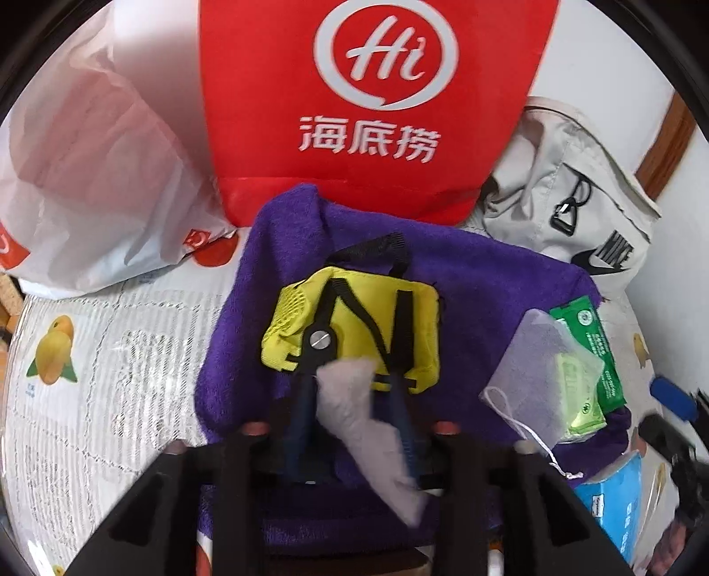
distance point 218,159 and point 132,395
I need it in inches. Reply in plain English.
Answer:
Just about 7.0 inches.
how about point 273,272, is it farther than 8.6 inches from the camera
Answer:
no
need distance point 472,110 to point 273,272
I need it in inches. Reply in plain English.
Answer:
My estimate is 7.1 inches.
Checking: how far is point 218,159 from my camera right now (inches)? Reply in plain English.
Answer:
The camera is 6.3 inches from point 218,159.
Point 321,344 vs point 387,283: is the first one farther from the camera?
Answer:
no
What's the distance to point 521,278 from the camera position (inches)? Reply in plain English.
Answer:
Somewhere near 8.9 inches.
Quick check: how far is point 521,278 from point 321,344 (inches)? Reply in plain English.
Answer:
They're about 8.0 inches apart.
